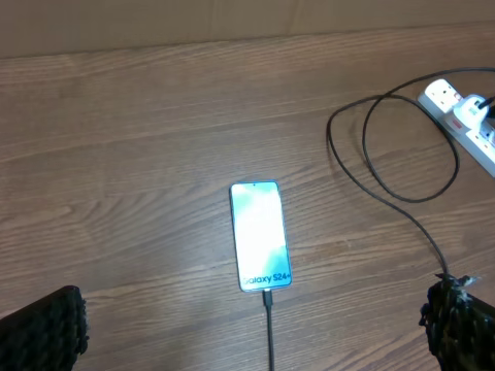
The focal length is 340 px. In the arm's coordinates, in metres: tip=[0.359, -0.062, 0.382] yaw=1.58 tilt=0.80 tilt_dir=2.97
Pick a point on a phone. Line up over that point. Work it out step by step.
Phone: pixel (260, 238)
Spot straight below the gripper: (191, 299)
Error right in the image: about 0.094 m
Error up in the image: about 0.087 m
Image right, in the arm's axes = (cos(yaw), sin(yaw)) = (cos(1.58), sin(1.58)) = (-0.009, 1.000)
Image up, in the arm's axes = (-sin(yaw), cos(yaw)) = (-1.000, -0.009)
Move = error right * image right + error up * image up = 0.094 * (-0.009, 1.000) + 0.087 * (-1.000, -0.009) = (-0.088, 0.093) m
New position = tip + move = (0.359, -0.062) + (-0.088, 0.093) = (0.271, 0.031) m
Distance to move = sqrt((-0.088)^2 + 0.093^2) = 0.128 m
Lined up to begin with (within 0.02 m)? 0.128 >= 0.02, so no
